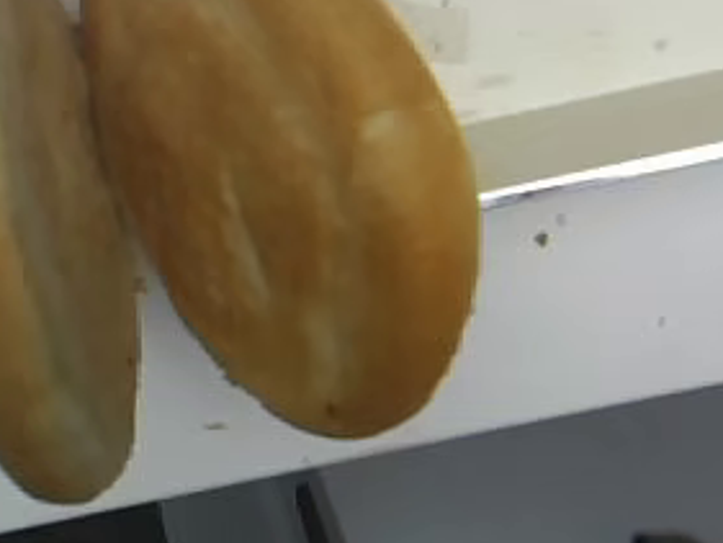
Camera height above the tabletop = 24.9 cm
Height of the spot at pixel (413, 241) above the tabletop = 9.0 cm
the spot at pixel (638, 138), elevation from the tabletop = 2.0 cm
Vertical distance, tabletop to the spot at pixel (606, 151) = 2.2 cm
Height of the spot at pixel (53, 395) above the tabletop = 9.6 cm
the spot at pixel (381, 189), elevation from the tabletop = 8.9 cm
